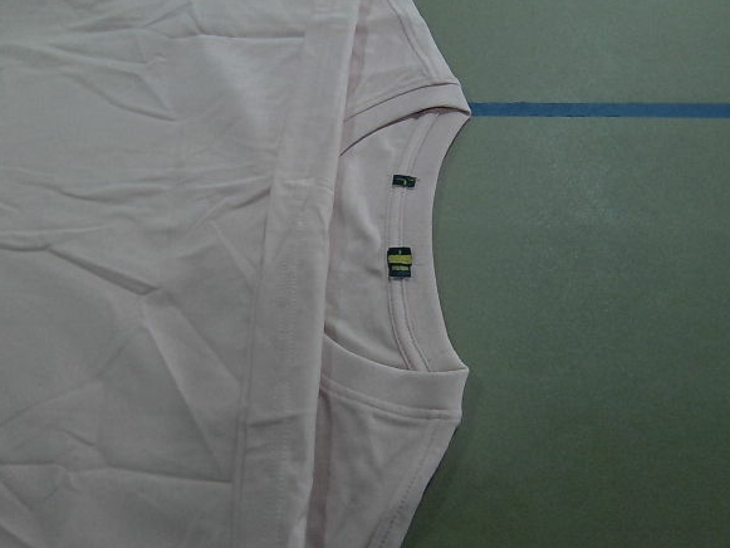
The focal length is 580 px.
Which is farther from the spot the photo was taken from, the spot at [524, 254] or the spot at [633, 39]?
The spot at [633, 39]
Guess how far the spot at [641, 283] is from the lens.
277 millimeters
How far does the spot at [381, 238] lie from the point of view of this shot?
303 millimeters
Which one is closer to the lens, the spot at [361, 495] or the spot at [430, 202], in this image?
The spot at [361, 495]
What's the range from the camera to the spot at [412, 542]?
239 millimeters
